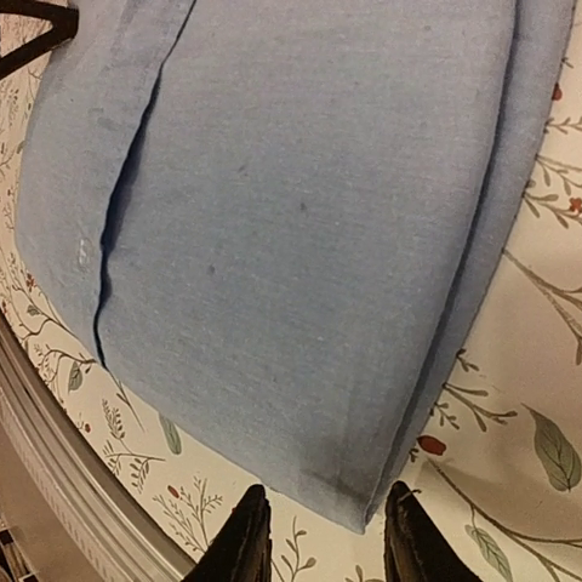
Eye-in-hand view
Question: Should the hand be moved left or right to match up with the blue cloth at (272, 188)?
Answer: left

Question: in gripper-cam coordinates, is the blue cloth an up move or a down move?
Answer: up

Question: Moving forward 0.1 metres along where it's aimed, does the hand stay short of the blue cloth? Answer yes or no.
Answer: no

